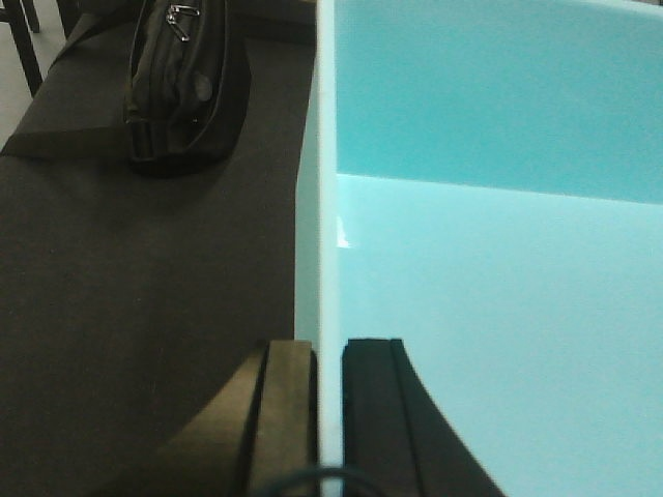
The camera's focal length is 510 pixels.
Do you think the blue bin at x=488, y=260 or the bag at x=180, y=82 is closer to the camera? the blue bin
